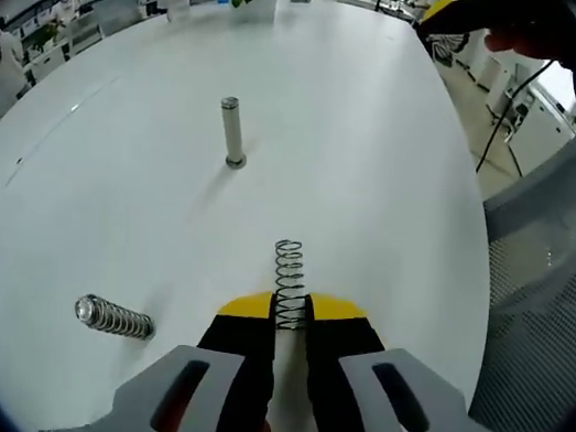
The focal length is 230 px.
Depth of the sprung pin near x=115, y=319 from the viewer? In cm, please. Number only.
7

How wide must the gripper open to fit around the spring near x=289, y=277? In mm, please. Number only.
17

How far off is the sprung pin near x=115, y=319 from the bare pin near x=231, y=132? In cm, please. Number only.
14

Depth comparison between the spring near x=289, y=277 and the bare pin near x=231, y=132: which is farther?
bare pin

